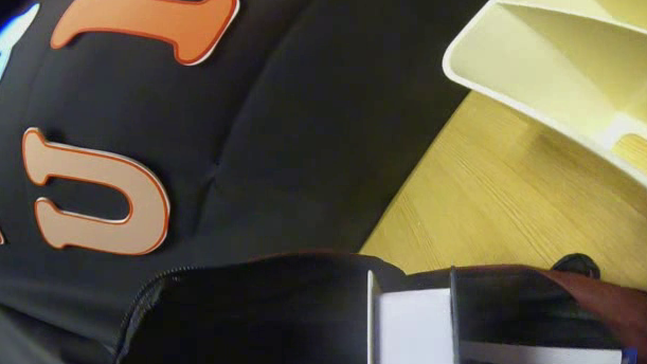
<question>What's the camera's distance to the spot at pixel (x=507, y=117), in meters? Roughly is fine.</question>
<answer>0.41m</answer>
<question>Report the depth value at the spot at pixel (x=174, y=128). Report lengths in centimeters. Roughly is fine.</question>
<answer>45cm</answer>
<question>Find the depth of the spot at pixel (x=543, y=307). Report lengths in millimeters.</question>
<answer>198mm</answer>
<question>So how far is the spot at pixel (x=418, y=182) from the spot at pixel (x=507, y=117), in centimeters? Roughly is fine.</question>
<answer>21cm</answer>
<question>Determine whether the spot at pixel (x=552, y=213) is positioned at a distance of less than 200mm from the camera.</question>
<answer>no</answer>
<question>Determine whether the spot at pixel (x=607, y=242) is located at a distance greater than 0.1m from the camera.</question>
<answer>yes</answer>
